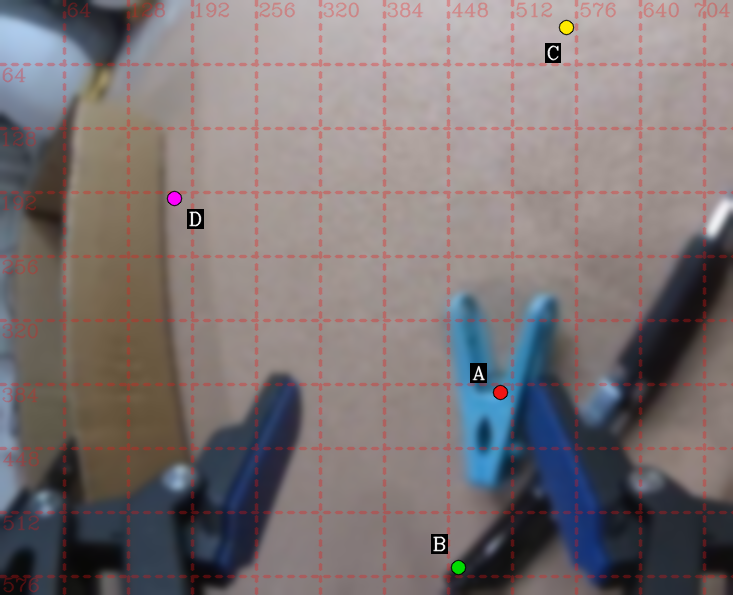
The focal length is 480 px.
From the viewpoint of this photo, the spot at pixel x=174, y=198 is 27 centimeters away.
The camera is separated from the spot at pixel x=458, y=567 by 13 centimeters.
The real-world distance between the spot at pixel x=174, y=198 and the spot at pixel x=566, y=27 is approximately 23 centimeters.
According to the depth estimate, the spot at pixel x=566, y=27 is 13 centimeters from the camera.
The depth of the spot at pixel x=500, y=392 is 13 centimeters.
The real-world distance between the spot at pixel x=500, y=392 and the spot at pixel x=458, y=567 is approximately 6 centimeters.
